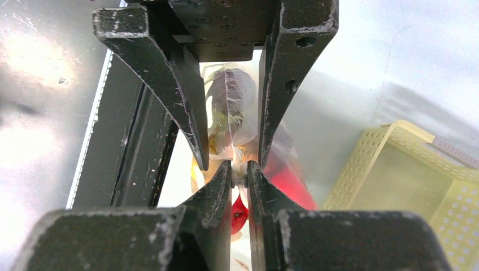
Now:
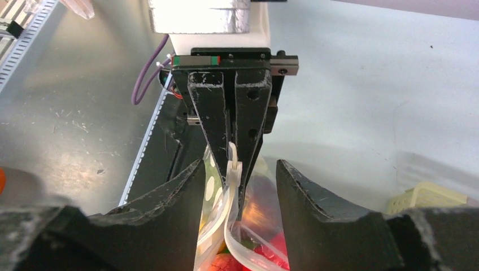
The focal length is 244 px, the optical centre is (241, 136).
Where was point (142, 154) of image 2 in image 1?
[109, 64]
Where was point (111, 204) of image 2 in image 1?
[80, 117]
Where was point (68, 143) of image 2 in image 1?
[14, 43]
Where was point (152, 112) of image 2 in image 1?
hidden
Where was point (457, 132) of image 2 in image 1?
[450, 66]
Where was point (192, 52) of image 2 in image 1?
moved
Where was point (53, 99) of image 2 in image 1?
out of view
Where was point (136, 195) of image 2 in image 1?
[107, 110]
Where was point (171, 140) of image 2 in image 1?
hidden
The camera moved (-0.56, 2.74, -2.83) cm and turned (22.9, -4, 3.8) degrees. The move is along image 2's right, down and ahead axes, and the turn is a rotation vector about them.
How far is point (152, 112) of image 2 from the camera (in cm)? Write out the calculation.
Match in image 1: hidden, so can't triangulate
Depth ≈ 47.3 cm
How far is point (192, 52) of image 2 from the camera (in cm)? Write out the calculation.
Match in image 1: it moved, so can't triangulate
Depth ≈ 15.0 cm
